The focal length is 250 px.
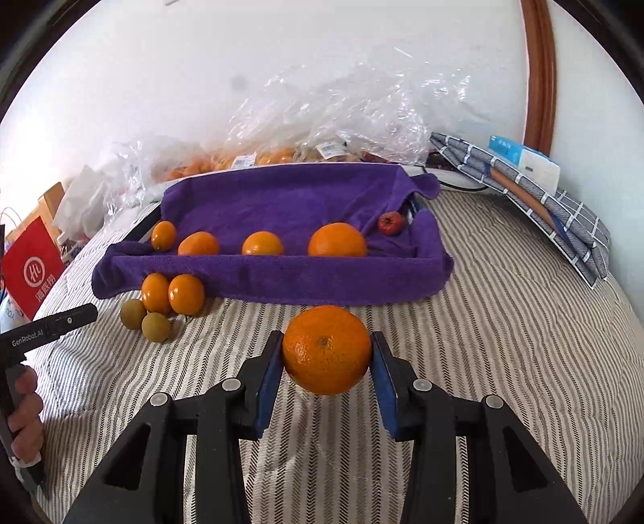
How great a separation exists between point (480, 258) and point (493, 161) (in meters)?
0.154

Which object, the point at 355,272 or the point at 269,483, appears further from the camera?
the point at 355,272

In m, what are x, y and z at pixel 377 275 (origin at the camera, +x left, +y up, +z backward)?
(-0.034, -0.001, -0.163)

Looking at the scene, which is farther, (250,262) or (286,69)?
(286,69)

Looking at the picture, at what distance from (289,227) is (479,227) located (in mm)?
225

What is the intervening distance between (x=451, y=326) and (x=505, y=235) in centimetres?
17.2

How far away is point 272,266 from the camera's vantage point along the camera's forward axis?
16.9 cm

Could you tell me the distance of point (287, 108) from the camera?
38.9 centimetres

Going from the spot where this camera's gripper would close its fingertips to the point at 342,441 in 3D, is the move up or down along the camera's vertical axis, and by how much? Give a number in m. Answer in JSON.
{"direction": "down", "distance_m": 0.051}

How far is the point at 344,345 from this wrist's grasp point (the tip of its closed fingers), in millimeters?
31

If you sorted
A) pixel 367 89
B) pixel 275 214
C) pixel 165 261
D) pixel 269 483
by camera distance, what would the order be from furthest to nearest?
pixel 367 89 > pixel 275 214 > pixel 165 261 > pixel 269 483

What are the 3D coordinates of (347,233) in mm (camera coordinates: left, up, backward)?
(-15, 30, -178)

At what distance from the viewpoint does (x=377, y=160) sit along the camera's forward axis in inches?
13.46

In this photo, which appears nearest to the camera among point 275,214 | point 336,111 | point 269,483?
point 269,483

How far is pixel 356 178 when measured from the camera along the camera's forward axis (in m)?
0.311

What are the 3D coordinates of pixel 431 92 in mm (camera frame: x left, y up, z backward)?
(-137, 237, -237)

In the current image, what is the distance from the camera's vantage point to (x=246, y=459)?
0.101 m

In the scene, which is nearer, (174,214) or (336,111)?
(174,214)

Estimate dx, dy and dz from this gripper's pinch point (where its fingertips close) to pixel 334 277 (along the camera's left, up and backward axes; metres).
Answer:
(-0.004, 0.034, -0.038)

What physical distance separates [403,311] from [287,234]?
136 millimetres

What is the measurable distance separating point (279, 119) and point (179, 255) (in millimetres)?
345

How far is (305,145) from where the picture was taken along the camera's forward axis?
0.376 meters

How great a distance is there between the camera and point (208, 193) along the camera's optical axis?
13.07 inches

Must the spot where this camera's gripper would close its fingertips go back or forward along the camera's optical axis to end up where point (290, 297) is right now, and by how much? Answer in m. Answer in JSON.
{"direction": "forward", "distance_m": 0.052}

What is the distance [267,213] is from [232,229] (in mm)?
46

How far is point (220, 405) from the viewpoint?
0.213 ft

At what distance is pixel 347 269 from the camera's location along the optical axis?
0.535 feet
